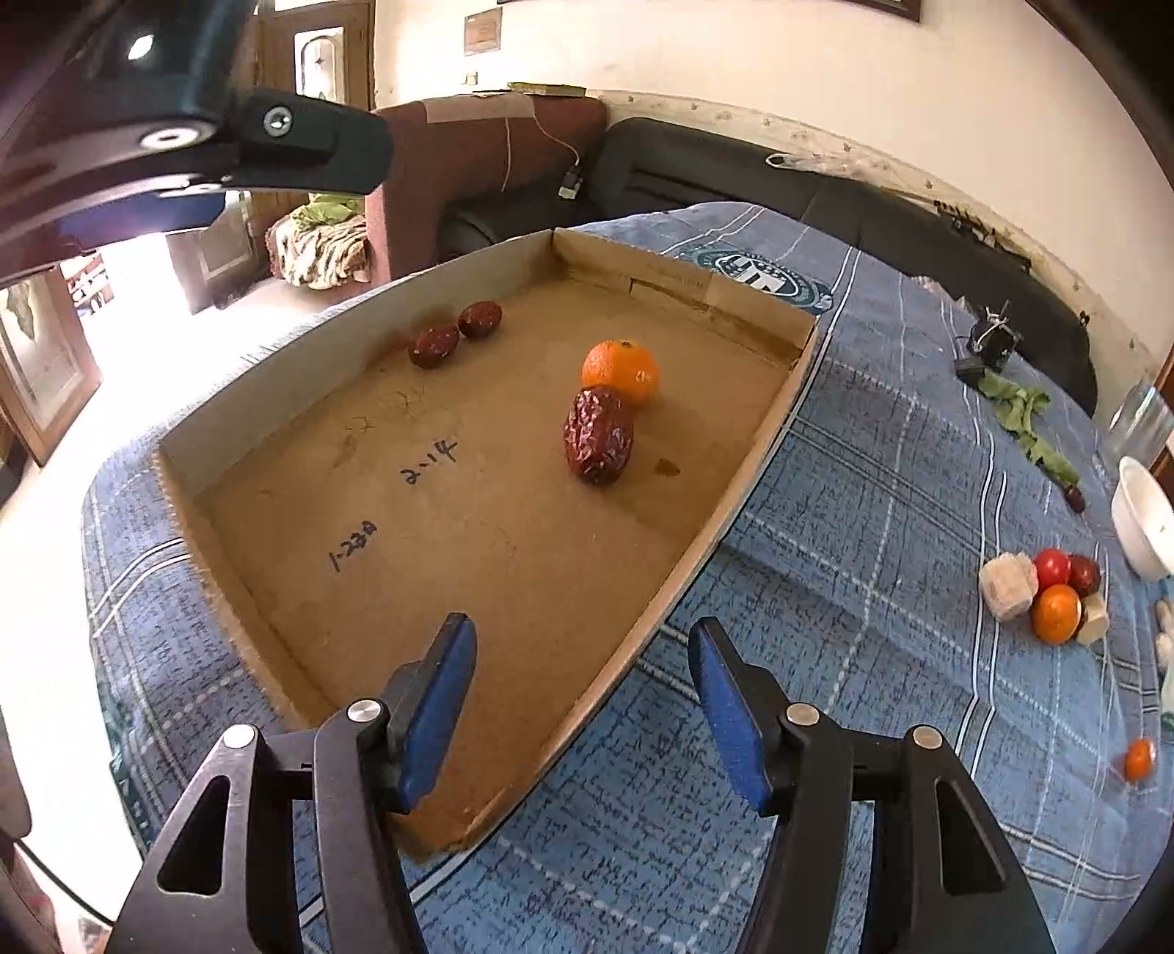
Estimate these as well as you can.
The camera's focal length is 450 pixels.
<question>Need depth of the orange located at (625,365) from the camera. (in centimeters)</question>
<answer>About 19.5 cm</answer>
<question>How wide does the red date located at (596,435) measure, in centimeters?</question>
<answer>About 2.7 cm</answer>
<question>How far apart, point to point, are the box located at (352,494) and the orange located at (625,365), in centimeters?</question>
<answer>About 13.0 cm</answer>
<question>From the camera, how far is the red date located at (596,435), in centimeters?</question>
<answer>About 17.1 cm</answer>
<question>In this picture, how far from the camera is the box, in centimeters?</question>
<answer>About 16.7 cm</answer>
